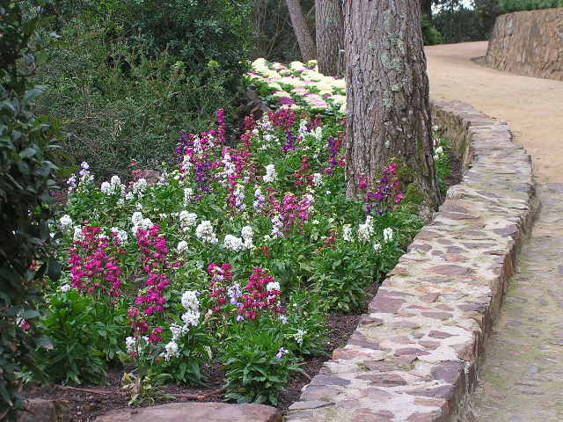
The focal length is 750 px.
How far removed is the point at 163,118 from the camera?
8.81 meters

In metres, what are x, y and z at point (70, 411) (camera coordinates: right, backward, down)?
(-0.89, -3.17, 0.85)

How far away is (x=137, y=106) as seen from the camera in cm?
828

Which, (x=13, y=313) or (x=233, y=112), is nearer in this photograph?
(x=13, y=313)

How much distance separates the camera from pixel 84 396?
11.0ft

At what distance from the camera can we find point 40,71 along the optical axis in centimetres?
780

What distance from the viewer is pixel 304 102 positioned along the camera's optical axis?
10141 millimetres

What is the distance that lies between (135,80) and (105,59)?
1.80ft

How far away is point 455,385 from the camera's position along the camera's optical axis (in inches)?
130

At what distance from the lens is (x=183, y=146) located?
7.35m

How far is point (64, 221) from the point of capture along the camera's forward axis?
473cm

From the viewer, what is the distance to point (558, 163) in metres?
8.44

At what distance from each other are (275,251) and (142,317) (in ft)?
4.22

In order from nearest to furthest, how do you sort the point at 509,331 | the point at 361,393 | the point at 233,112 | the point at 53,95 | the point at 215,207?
the point at 361,393, the point at 509,331, the point at 215,207, the point at 53,95, the point at 233,112

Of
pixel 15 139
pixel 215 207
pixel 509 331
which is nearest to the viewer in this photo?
pixel 15 139

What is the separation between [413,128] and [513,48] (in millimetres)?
11940

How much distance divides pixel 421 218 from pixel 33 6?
16.5 feet

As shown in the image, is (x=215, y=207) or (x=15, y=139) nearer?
(x=15, y=139)

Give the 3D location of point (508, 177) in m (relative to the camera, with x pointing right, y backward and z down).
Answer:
(2.09, -6.88, -0.31)

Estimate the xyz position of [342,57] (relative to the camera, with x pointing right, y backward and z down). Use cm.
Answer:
(105, -1282, -263)

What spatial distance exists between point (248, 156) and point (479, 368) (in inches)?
140

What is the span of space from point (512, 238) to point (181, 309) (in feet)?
8.60

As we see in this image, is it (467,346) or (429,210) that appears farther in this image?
(429,210)
